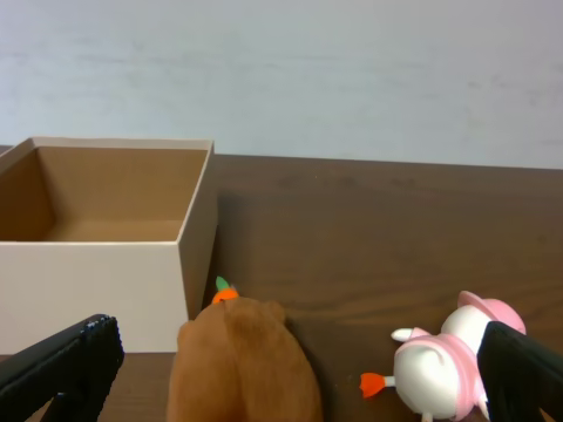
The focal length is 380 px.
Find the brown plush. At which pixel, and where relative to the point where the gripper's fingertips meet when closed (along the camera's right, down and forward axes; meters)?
[245, 363], offset (-0.021, 0.044, 0.101)

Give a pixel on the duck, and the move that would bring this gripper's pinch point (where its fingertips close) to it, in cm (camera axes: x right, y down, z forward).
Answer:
[446, 359], offset (10.1, 5.9, 14.0)

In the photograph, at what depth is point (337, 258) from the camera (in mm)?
395

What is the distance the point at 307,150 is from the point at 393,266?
0.932 feet

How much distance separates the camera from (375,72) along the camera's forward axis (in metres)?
0.548

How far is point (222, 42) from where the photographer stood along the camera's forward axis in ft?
1.755

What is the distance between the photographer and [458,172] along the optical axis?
0.589m

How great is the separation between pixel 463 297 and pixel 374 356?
0.083 m

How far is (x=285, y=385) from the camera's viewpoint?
201mm

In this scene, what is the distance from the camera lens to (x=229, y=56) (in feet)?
1.785

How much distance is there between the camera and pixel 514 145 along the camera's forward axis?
60.0 cm

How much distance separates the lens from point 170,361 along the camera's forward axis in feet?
0.935

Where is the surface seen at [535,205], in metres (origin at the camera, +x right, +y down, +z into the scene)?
(0.349, -0.007, 0.507)

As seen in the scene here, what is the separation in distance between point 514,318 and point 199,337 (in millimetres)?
213

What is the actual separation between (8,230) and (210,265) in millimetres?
183

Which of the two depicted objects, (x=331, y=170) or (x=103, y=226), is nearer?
(x=103, y=226)

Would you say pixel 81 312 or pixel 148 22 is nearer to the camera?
pixel 81 312

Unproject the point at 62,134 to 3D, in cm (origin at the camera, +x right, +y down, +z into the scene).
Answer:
(-34.6, -12.2, 61.1)

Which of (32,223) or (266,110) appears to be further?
(266,110)
